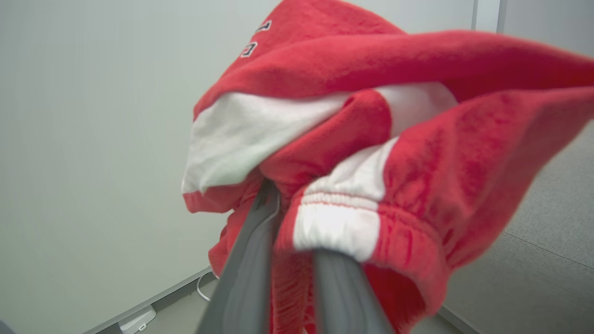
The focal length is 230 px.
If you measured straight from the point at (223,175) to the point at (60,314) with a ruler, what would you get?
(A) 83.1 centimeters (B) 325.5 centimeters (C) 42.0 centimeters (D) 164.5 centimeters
(A) 83.1 centimeters
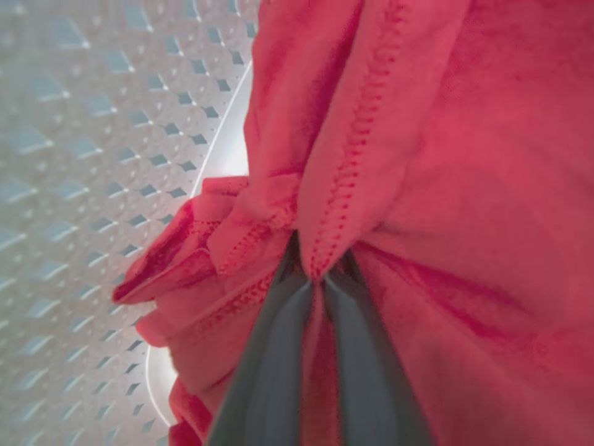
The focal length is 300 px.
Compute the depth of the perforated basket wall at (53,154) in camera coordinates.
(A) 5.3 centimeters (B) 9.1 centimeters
(B) 9.1 centimeters
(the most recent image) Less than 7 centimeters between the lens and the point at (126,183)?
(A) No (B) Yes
(A) No
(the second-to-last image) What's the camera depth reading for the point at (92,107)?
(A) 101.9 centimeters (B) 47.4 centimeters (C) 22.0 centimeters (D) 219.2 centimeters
(B) 47.4 centimeters
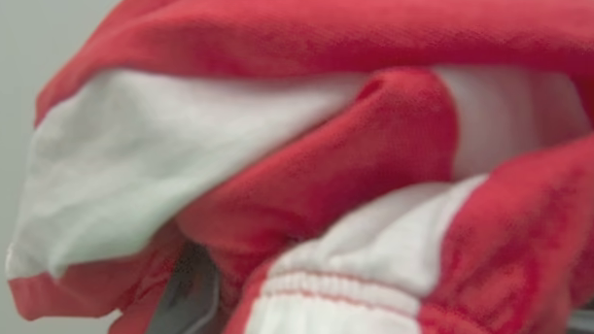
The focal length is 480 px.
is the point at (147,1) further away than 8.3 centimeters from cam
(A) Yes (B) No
(A) Yes
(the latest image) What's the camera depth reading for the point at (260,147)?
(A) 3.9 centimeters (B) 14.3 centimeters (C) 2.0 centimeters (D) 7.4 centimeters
(D) 7.4 centimeters
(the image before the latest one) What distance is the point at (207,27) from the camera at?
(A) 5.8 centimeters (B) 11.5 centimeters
(B) 11.5 centimeters
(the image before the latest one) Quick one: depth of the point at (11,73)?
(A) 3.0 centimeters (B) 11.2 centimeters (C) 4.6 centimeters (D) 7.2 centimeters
(D) 7.2 centimeters
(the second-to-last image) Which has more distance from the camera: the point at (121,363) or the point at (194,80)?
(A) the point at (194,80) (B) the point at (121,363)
(B) the point at (121,363)
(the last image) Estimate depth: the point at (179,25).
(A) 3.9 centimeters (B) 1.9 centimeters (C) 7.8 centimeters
(C) 7.8 centimeters
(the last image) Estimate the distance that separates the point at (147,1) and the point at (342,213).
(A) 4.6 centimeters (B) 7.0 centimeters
(B) 7.0 centimeters
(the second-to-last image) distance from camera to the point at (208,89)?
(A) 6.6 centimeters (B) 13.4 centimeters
(B) 13.4 centimeters
